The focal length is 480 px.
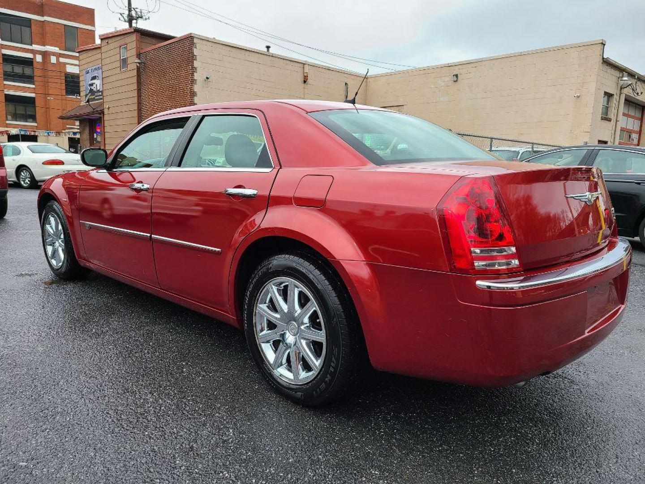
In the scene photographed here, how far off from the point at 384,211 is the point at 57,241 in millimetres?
3777

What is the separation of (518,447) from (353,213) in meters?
1.25

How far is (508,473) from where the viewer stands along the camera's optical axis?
74.8 inches

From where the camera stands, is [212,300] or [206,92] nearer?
[212,300]

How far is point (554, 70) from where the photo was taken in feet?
62.6

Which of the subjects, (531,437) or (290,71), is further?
(290,71)

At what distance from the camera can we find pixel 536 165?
84.0 inches

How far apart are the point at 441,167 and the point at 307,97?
833 inches

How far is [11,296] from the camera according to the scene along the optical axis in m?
4.05

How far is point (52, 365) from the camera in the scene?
277 centimetres

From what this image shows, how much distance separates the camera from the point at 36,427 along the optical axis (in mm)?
2145

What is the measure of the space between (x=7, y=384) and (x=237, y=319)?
49.0 inches

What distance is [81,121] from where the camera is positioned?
27078mm

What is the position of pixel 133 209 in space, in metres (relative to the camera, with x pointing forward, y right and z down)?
(3.27, -1.30, -0.22)

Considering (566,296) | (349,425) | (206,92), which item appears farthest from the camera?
(206,92)

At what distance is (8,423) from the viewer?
7.13ft

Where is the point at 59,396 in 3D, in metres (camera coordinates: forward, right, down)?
(2.42, -1.34, 0.79)

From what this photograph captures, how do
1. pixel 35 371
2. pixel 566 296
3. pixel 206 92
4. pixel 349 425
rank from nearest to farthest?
pixel 566 296
pixel 349 425
pixel 35 371
pixel 206 92

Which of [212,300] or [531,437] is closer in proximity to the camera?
[531,437]

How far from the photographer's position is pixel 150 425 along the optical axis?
2.18m

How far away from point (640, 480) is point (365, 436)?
3.58ft

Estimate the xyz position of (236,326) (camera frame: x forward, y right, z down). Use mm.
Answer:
(2738, -494, 486)

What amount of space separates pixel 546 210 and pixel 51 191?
421 centimetres
